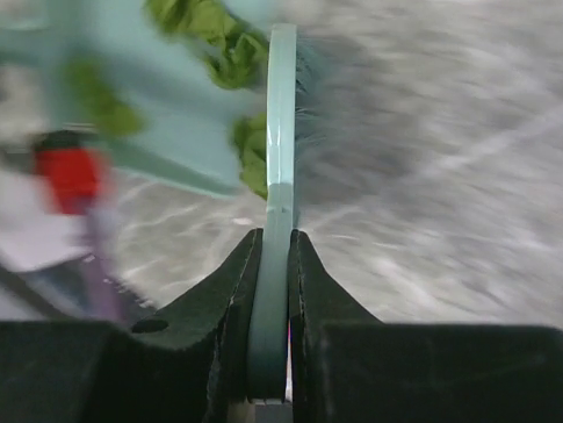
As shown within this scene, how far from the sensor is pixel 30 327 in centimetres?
3.4

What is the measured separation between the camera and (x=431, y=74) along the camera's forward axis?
228 millimetres

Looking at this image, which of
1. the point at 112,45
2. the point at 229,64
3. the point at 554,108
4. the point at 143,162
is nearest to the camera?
the point at 554,108

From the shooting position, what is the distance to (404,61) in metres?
0.229

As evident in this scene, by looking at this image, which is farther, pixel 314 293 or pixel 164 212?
pixel 164 212

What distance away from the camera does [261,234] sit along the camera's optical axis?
13.5 cm

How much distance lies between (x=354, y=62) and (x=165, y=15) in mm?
109

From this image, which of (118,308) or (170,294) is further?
(118,308)

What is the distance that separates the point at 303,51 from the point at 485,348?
0.233 m

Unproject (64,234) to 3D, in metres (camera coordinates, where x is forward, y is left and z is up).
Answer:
(0.185, 0.087, -0.009)

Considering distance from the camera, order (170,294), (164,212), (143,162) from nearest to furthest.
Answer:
(143,162)
(164,212)
(170,294)

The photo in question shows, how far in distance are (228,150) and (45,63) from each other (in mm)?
136

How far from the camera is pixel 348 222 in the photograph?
0.956 ft

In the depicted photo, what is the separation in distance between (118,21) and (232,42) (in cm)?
7.8

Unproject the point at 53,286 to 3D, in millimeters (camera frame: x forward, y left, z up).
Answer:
(430, 210, -69)

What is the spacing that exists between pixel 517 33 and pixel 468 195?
0.090 metres

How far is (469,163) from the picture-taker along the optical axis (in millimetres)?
246

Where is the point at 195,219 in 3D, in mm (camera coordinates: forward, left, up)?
(333, 62, -5)

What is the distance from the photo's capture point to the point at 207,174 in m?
0.309

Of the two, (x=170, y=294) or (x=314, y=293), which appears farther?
(x=170, y=294)

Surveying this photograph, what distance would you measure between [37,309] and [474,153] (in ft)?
1.396

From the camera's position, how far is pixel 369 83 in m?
0.241

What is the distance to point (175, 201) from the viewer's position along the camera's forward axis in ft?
1.087
